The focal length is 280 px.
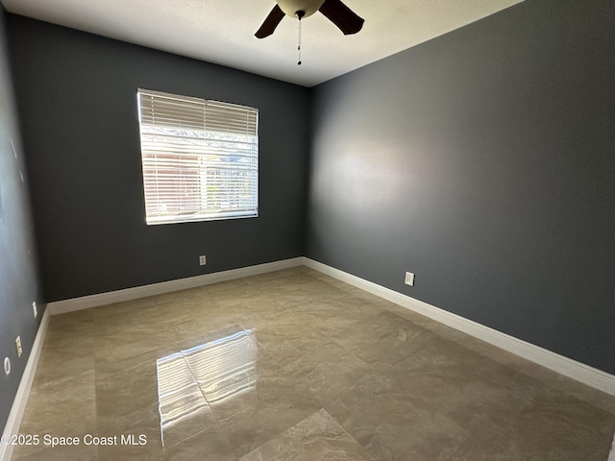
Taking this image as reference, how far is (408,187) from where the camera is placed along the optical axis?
289cm

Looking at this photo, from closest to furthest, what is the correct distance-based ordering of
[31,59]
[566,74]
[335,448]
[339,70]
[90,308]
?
[335,448] → [566,74] → [31,59] → [90,308] → [339,70]

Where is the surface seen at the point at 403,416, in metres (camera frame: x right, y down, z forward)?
(0.54, 1.05, 1.61)

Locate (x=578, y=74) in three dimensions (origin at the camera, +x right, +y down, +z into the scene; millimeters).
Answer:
(1739, -1000, 1813)

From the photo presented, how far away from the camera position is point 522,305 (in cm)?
217

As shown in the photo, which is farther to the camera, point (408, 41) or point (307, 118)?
point (307, 118)

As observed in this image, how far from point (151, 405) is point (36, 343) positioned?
1.16 m

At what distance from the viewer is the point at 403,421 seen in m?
1.57

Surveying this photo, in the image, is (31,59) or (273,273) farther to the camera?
(273,273)

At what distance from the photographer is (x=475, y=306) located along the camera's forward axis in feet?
8.04

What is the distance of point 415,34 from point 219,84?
2.12 metres

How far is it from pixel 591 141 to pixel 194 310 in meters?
3.40

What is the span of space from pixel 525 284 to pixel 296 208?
2.85 m

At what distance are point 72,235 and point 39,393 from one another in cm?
148

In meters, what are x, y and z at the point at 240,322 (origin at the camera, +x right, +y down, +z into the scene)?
(-0.62, 0.85, 2.63)

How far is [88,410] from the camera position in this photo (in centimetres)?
160

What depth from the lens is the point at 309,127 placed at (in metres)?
4.07

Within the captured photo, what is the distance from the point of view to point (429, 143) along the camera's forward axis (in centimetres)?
268

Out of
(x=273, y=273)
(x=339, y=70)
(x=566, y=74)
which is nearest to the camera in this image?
(x=566, y=74)

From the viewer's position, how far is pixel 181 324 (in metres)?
2.56

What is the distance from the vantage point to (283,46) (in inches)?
108

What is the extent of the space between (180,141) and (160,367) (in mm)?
2294

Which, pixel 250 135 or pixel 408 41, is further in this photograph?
pixel 250 135
